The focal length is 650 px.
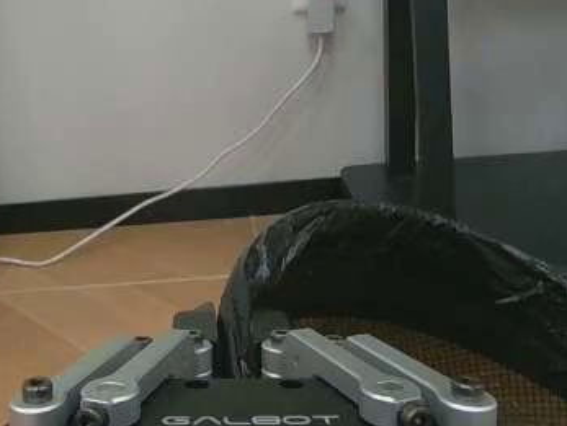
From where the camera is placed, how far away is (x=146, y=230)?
1100mm

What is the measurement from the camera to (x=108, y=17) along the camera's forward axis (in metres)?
1.003

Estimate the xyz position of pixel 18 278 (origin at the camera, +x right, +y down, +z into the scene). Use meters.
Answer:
(-0.405, 0.101, 0.948)

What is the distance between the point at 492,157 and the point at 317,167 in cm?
28.4

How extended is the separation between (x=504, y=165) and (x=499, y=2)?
262 millimetres

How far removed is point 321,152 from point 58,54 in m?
0.475

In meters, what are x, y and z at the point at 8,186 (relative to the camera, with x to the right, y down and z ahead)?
(-0.488, -0.046, 1.092)

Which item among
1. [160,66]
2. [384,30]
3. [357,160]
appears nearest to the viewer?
[384,30]

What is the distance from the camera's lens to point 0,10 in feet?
3.218

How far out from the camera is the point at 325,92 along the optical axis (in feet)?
3.555

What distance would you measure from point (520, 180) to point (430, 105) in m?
0.265

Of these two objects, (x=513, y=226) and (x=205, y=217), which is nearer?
(x=513, y=226)

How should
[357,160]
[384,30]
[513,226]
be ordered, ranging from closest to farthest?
[513,226] → [384,30] → [357,160]

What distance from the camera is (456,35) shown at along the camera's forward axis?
1073 mm

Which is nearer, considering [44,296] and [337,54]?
[44,296]

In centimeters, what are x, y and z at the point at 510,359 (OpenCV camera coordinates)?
(9.9, 6.4, 30.3)

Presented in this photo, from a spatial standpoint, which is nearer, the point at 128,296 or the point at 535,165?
the point at 128,296

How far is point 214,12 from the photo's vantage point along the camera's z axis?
101.7 cm

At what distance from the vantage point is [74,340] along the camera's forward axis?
0.783 m

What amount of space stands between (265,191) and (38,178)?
1.318 feet

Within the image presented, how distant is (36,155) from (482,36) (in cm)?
77.4

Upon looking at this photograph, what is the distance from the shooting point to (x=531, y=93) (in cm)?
112.2

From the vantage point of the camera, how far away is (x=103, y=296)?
0.885 m
